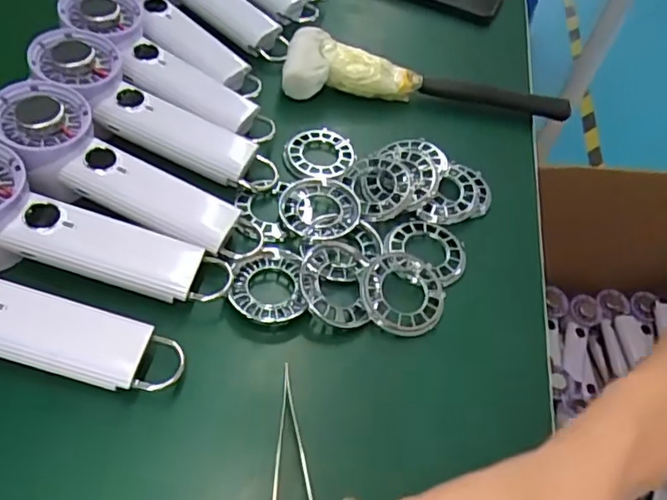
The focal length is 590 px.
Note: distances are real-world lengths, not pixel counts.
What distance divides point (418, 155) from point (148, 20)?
0.842 ft

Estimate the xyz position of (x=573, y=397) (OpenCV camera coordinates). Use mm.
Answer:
(449, 277, 1131)

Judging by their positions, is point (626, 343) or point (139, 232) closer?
point (139, 232)

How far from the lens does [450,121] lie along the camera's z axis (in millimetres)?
557

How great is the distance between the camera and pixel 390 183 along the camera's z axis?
0.46m

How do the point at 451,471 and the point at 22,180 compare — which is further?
the point at 451,471

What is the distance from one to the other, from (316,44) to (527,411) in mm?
340

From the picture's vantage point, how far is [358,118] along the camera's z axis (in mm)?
538

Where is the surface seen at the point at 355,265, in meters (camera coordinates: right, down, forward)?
(0.015, 0.011, 0.405)

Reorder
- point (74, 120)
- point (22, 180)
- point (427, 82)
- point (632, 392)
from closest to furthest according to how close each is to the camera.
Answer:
point (632, 392) → point (22, 180) → point (74, 120) → point (427, 82)

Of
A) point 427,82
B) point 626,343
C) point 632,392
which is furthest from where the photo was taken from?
point 626,343

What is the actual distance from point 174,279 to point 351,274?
0.391 feet

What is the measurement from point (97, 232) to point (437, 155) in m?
0.27

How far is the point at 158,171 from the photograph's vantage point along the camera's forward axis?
40.3 centimetres

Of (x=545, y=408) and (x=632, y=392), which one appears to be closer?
(x=632, y=392)

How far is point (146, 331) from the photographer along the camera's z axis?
0.34 meters

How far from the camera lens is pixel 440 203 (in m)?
0.46

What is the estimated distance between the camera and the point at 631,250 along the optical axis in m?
1.09

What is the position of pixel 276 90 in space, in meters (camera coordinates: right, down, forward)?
(-0.050, -0.141, 0.520)

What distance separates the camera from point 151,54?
469mm

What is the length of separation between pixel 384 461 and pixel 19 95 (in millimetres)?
350

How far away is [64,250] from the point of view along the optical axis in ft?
1.16

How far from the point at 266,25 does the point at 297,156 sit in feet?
0.50
